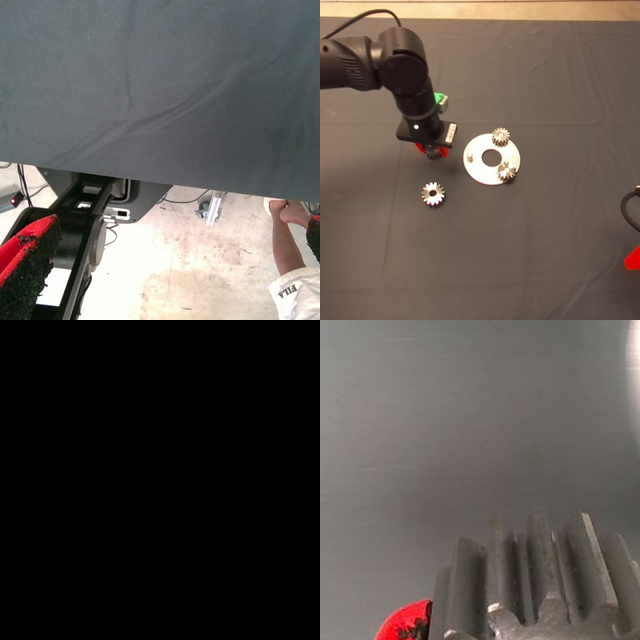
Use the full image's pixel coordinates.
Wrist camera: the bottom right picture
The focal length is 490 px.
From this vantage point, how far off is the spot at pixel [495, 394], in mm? Its depth is about 138 millimeters.
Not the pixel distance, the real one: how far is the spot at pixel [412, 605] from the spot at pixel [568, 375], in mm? I'd say 81 millimeters.
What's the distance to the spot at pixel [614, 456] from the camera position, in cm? I'd say 14.7 centimeters.
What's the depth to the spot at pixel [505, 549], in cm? Maybe 8.2 centimeters.
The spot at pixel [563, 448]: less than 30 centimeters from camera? Yes.
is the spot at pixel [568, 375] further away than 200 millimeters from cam No.
